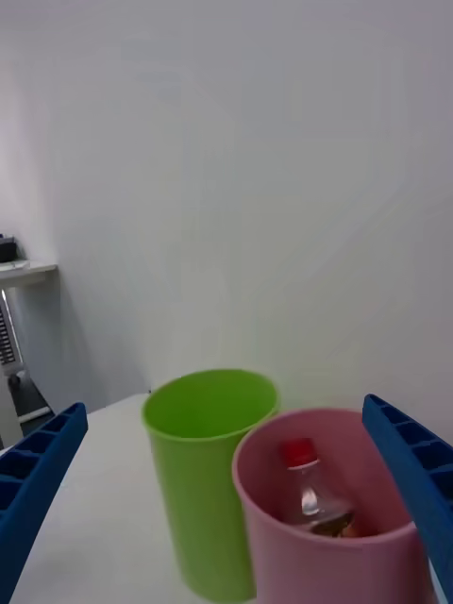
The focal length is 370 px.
**between the pink bin at 395,562 and the green bin at 209,422 which is further from camera**
The green bin

**Quick check: width of the red cap at 301,451? No need to be exact.**
~34 millimetres

**What's the distance from my viewpoint to the red cap at 301,451? No need to be exact.**
~372 millimetres

